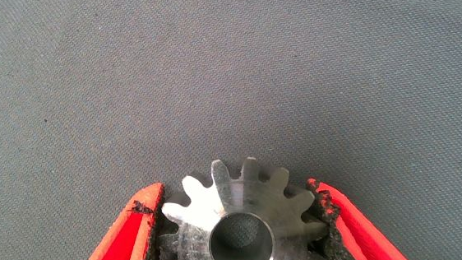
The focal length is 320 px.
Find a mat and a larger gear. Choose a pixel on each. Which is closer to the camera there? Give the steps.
Mat: pixel (189, 39), depth ~ 10.7 cm
Larger gear: pixel (242, 238), depth ~ 8.4 cm
Depths: 8.4 < 10.7
Answer: larger gear
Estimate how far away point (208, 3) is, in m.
0.108
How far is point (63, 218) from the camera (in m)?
0.099
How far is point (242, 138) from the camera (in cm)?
10.2
